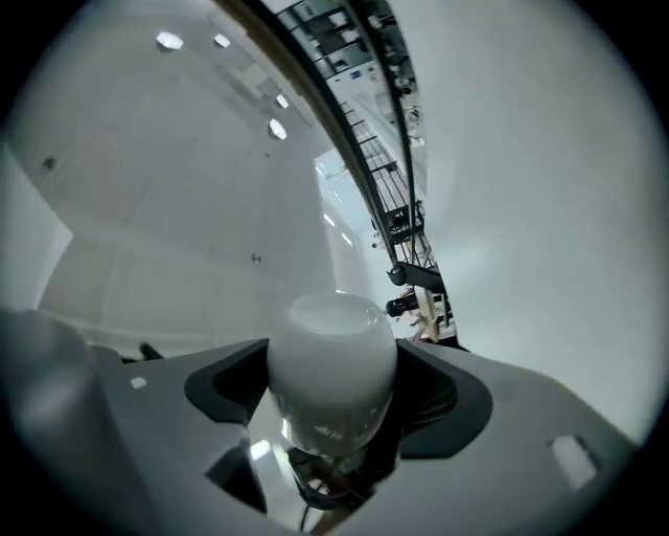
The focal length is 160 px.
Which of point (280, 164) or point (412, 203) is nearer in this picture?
point (412, 203)

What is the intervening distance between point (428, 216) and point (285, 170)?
482.5 cm

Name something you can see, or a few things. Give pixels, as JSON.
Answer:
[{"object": "railing", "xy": [356, 126]}, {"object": "cup", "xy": [331, 351]}]

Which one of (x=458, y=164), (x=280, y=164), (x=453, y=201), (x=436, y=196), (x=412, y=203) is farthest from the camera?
(x=280, y=164)

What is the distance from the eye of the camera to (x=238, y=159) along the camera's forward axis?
3.069m

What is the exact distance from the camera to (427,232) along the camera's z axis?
0.809 meters

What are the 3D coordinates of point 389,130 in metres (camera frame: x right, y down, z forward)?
(1.523, -3.744, 3.429)

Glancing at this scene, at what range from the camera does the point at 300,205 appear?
3.778 meters

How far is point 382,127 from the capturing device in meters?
3.528

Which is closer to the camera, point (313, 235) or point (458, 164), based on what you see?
point (458, 164)

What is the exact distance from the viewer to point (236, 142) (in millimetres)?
3057

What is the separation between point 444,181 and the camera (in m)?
0.389

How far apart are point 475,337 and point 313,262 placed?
2.991m

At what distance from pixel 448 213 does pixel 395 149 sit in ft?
12.669

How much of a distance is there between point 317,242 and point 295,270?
766 mm

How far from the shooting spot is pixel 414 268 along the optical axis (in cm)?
129.7

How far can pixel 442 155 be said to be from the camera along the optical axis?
329mm

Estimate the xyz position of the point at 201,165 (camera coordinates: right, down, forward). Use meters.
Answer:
(-2.647, -1.994, 2.264)
